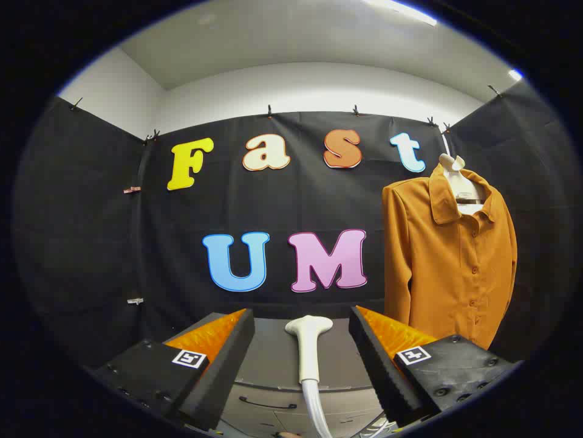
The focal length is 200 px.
How far is the orange shirt at x=449, y=261 from me, looking through this camera? (Unit: centimetres) Return JSON.

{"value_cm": 31.2}

What's the depth of the surface at x=190, y=193 in this frame? (Unit: centimetres) Return JSON.

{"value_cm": 96.4}

how far is the surface at x=190, y=193 from the surface at x=188, y=264 in real life
(Unit: centimetres) Return JSON.

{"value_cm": 42.9}

Tell me how far it is between the surface at x=467, y=225 and the orange shirt at x=449, y=261. (Unit: centimetres) Return JSON.

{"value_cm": 10.6}

How much extra distance from the camera does the surface at x=215, y=201 have compared with the surface at x=423, y=211? (Unit: centimetres) Return JSON.

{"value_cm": 59.9}

If I drew a straight line from the surface at x=215, y=201 to the surface at x=423, y=211, how long would it be? (Unit: centimetres) Return JSON.

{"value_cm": 90.0}

Of the two, the surface at x=188, y=264 and the surface at x=467, y=225, which is closest to the camera? Return JSON.

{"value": "surface at x=467, y=225"}

